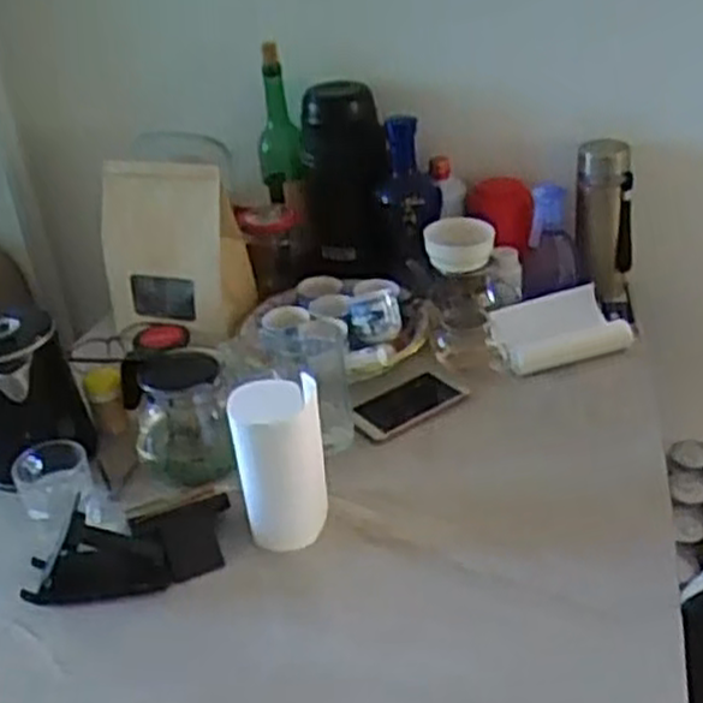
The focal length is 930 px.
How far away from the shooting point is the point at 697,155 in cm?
124.3

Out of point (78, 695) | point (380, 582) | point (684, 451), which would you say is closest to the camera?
point (78, 695)

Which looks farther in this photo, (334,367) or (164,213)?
(164,213)

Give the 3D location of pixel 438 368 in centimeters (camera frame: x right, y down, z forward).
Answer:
(10.5, 2.0, 112.7)

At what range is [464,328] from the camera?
1.128m

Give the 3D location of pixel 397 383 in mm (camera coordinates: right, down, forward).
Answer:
(55, 39, 1110)

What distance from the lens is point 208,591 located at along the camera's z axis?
844 mm

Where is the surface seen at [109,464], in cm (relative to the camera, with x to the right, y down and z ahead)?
(-27.7, 13.0, 107.1)

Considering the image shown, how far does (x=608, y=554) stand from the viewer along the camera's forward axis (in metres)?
0.925

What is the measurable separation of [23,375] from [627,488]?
2.151 feet

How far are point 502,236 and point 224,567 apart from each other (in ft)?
1.965

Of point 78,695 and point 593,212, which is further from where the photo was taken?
point 593,212

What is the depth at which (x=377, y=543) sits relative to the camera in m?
0.879

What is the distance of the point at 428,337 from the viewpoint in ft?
3.717

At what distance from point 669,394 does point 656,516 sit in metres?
0.193

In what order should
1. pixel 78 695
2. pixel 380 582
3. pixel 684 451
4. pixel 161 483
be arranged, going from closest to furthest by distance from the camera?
pixel 78 695
pixel 380 582
pixel 161 483
pixel 684 451

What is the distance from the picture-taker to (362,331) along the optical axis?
113.0cm

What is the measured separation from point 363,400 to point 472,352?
0.473 feet

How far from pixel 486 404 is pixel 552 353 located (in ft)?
0.391

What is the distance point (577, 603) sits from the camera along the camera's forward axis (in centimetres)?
84.6

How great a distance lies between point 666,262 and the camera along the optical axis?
3.912 ft

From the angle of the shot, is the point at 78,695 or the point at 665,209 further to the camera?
the point at 665,209

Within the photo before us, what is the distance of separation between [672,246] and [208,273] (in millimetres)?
604
